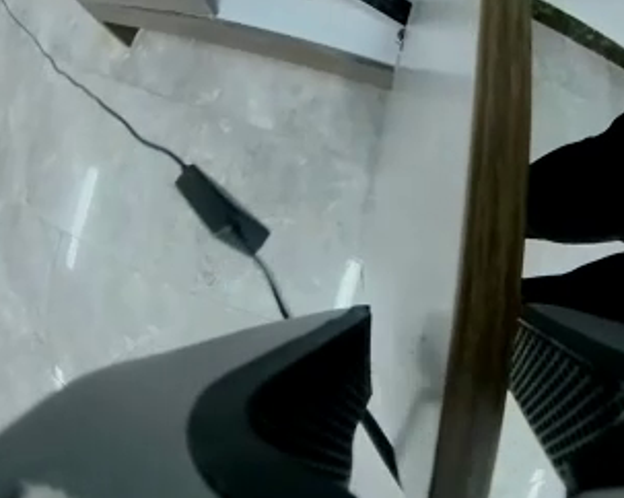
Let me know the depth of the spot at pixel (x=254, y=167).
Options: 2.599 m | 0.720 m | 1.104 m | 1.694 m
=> 0.720 m
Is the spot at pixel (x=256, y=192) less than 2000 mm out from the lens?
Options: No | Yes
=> Yes
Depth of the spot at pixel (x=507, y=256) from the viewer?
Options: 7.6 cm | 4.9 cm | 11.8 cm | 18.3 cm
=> 7.6 cm
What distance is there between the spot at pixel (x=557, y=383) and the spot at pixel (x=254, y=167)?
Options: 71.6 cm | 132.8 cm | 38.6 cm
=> 71.6 cm
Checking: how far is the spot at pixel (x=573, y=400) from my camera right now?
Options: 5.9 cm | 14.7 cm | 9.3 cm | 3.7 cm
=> 5.9 cm
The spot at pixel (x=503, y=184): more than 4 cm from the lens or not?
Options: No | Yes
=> Yes
